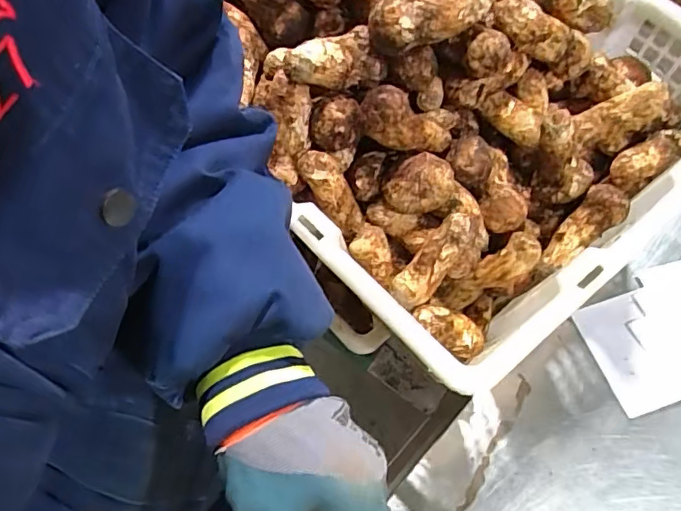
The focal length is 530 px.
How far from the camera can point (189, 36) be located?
27.3 cm

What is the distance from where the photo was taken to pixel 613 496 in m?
0.48

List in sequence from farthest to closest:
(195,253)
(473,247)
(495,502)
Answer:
(495,502), (473,247), (195,253)

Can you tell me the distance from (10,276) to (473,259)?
0.32m

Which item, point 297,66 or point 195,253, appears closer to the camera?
point 195,253

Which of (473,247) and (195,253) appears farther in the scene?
(473,247)

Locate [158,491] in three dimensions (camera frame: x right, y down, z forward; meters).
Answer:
(-0.128, 0.165, 0.377)

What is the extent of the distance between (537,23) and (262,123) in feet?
0.76

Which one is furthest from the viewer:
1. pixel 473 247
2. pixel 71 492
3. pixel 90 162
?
pixel 473 247

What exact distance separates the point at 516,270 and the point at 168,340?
0.914 ft

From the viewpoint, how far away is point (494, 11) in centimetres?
39.7

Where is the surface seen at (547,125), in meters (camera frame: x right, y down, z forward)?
(0.150, -0.095, 0.382)

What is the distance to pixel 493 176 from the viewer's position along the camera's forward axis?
0.43m

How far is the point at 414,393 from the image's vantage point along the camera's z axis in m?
0.82

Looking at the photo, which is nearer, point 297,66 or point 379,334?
point 297,66

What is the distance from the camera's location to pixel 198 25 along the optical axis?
273mm

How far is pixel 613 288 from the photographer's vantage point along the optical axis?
556mm

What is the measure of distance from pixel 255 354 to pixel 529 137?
29.3 cm

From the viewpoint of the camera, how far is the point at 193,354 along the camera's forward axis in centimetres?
24.4

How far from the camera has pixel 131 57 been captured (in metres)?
0.19

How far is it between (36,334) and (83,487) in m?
0.19

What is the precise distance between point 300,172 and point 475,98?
0.485 feet

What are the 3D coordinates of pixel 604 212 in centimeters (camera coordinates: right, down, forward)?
(20.9, -3.5, 42.3)
